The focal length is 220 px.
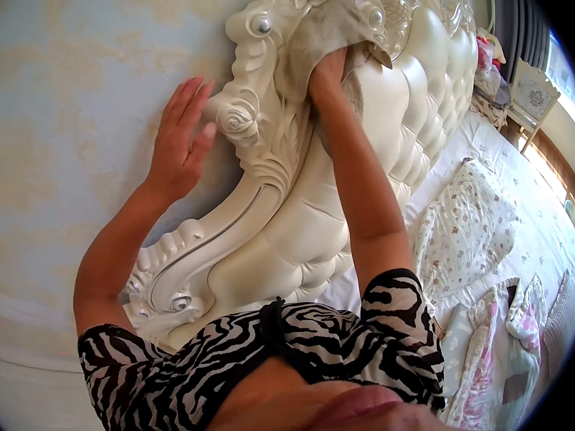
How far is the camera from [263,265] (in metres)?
0.447

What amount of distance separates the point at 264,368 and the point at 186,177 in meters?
0.238

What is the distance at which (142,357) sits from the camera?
198mm

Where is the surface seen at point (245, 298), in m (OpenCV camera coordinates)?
(-0.100, 0.208, 0.514)

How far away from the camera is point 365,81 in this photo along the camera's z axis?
0.991 ft

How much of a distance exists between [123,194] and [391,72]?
53.9cm

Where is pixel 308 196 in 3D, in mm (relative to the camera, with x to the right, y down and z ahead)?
(41, -36, 423)

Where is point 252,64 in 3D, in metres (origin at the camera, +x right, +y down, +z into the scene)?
(-0.039, -0.197, 0.237)

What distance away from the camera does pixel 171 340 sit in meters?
0.519

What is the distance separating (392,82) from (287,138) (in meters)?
0.258

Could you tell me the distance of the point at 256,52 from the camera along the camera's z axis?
8.95 inches

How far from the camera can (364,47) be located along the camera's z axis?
28.0 cm

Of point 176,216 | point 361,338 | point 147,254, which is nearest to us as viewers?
point 361,338

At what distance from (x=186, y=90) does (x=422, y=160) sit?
79.5 centimetres

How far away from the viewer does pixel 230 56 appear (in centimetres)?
25.1

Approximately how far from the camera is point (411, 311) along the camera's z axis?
8.17 inches

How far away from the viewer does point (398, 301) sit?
22.2 centimetres

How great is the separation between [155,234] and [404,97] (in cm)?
61.5

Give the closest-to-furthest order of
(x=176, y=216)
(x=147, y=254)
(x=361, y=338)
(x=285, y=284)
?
(x=361, y=338)
(x=147, y=254)
(x=176, y=216)
(x=285, y=284)

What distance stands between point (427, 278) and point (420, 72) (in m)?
0.765

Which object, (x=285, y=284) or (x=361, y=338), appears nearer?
(x=361, y=338)

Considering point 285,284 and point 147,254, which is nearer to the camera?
point 147,254
